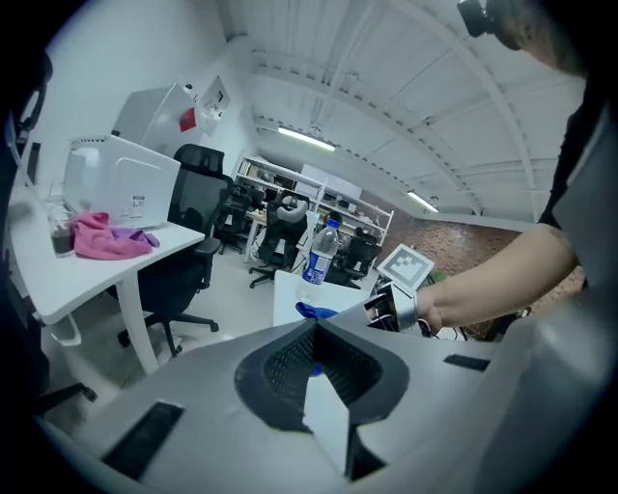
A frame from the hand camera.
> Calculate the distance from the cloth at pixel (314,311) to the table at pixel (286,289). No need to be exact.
~0.2m
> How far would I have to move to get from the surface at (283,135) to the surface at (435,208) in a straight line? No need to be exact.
~4.5m
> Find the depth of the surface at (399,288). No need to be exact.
~0.2m
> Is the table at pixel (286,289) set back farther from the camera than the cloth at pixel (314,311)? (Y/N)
Y
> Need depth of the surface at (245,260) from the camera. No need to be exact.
~2.2m
